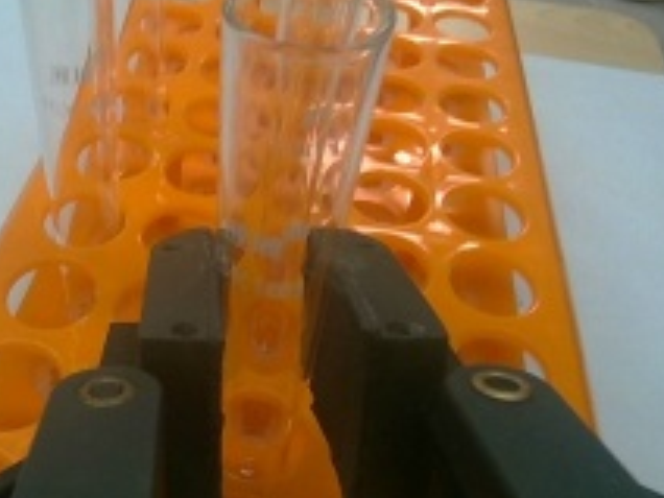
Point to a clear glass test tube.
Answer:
(302, 92)

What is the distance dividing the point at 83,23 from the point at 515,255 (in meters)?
0.10

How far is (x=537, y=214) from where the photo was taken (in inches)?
6.78

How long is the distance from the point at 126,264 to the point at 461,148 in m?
0.10

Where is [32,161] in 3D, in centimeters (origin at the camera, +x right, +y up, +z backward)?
(-10.5, 3.1, -22.7)

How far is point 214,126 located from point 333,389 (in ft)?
0.36

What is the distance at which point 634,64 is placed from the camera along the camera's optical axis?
383 mm

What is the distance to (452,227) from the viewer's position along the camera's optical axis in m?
0.16

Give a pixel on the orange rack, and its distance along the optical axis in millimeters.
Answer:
(477, 186), 175 millimeters

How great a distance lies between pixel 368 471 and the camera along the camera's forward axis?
81mm

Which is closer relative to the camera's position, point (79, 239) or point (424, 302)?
point (424, 302)

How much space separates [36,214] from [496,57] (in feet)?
0.48

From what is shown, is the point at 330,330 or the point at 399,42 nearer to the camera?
the point at 330,330

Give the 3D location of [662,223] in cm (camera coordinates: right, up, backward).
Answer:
(11.3, 0.8, -26.0)

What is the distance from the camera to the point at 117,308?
131 mm

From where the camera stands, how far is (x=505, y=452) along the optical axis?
0.214 feet

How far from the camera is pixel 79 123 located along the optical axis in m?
0.12

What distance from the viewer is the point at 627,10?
2.10 meters

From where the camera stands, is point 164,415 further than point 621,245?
No
